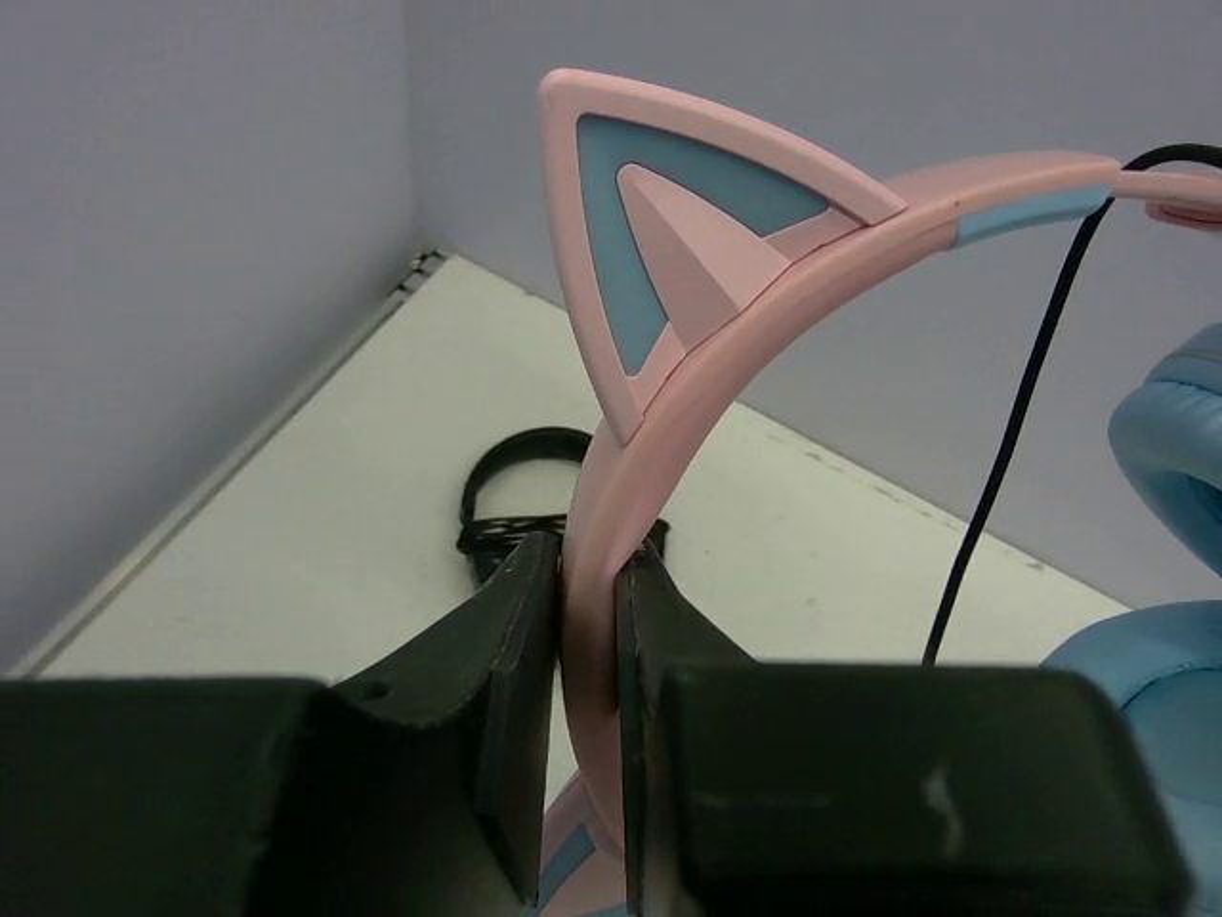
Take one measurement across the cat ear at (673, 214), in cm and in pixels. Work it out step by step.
True size ≈ 4.1 cm
Edge pixels: (554, 73), (748, 304)
Apparent size = √((748 - 554)² + (304 - 73)²) = 302 px
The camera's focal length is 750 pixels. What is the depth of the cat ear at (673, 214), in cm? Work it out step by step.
Distance = focal length · true size / apparent size = 750 · 4.1 / 302 = 10.2 cm
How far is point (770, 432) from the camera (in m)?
0.729
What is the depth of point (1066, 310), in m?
0.521
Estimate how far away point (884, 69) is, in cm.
46.3
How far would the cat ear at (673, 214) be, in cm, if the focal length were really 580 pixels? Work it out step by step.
Distance = focal length · true size / apparent size = 580 · 4.1 / 302 = 7.9 cm
